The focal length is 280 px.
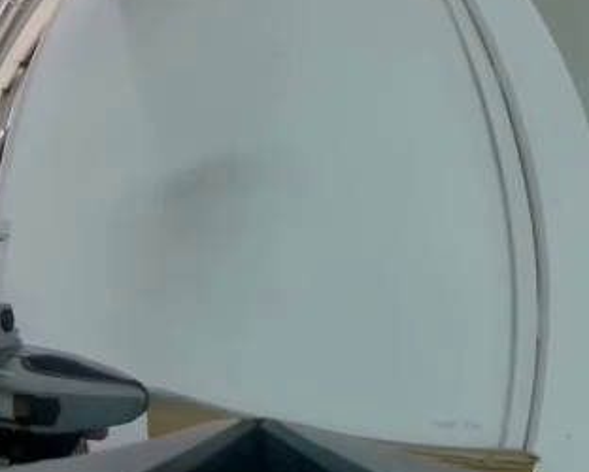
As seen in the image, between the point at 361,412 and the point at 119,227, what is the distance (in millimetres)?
611

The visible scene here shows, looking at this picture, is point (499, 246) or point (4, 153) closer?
point (499, 246)

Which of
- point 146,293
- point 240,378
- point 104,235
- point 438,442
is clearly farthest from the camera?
point 104,235

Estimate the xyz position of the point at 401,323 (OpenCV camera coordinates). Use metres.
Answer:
(0.136, 0.107, 0.342)

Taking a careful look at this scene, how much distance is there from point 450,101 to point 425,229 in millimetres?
186

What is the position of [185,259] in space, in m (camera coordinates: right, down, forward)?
(-0.195, 0.040, 0.491)

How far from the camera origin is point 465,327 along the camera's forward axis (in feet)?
1.020

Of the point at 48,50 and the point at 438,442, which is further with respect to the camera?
the point at 48,50

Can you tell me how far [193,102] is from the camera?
22.04 inches

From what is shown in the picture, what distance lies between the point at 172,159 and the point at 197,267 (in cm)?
23.8

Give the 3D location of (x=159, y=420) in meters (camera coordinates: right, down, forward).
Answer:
(-0.243, 0.333, 0.419)

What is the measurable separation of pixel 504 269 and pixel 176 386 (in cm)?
54.2

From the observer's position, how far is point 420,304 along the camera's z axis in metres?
0.338

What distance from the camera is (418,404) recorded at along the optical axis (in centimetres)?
31.0

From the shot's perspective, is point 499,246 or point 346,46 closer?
point 499,246

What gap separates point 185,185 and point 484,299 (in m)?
0.510

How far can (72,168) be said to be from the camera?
75.3 centimetres

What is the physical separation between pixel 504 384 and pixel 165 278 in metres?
0.556

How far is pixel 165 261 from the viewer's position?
51.0 centimetres

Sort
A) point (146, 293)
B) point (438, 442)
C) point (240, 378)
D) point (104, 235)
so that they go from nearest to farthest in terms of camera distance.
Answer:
point (438, 442) < point (240, 378) < point (146, 293) < point (104, 235)

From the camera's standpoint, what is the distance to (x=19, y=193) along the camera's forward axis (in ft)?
3.282

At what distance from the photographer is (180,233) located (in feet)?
1.667

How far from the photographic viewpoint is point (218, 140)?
51.2 cm
